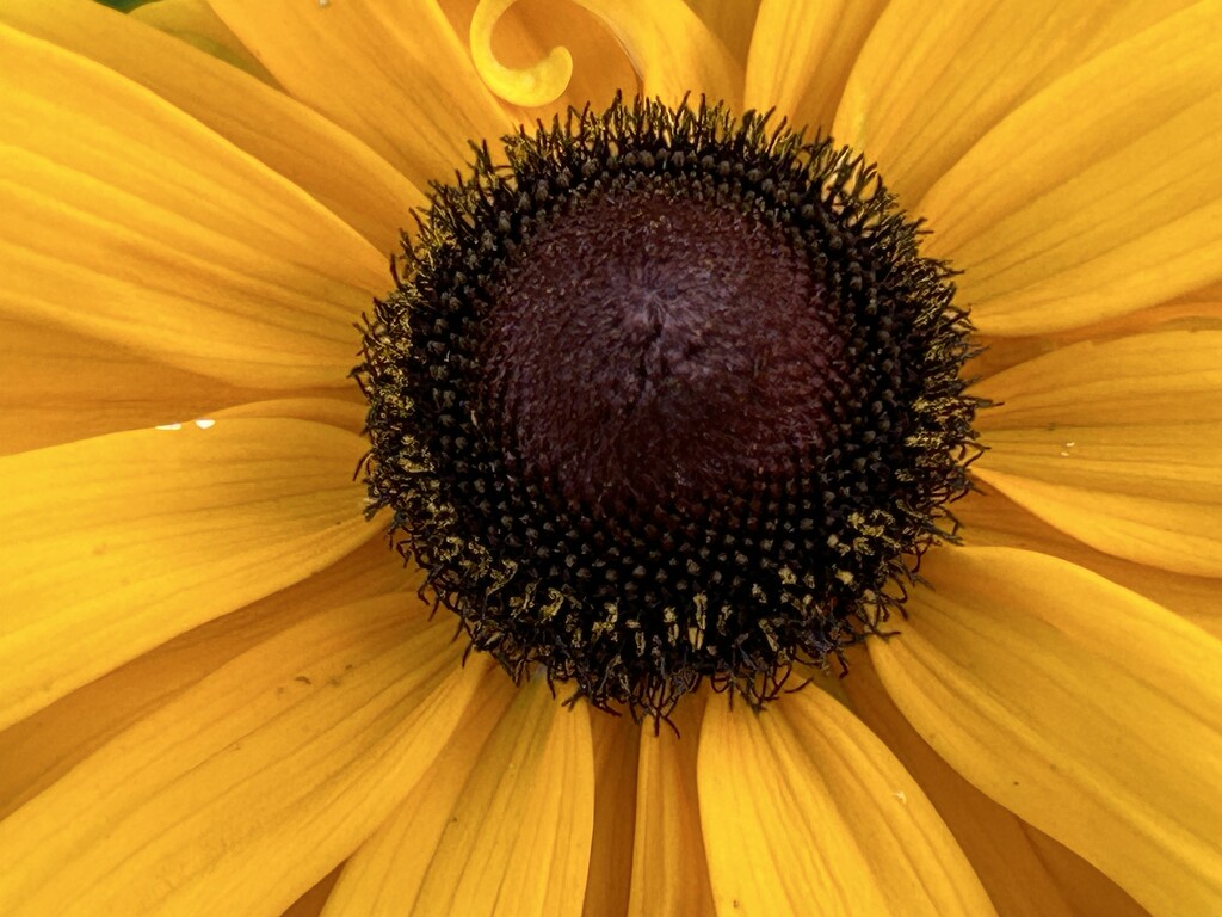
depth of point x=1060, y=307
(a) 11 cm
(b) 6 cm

b

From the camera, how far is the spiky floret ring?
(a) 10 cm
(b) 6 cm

b

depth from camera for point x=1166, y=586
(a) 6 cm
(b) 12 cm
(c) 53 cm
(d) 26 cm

a

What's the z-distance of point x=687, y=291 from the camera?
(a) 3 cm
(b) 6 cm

b

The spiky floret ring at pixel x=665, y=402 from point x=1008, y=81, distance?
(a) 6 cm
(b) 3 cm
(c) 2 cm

c

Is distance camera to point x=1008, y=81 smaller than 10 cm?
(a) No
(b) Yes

b

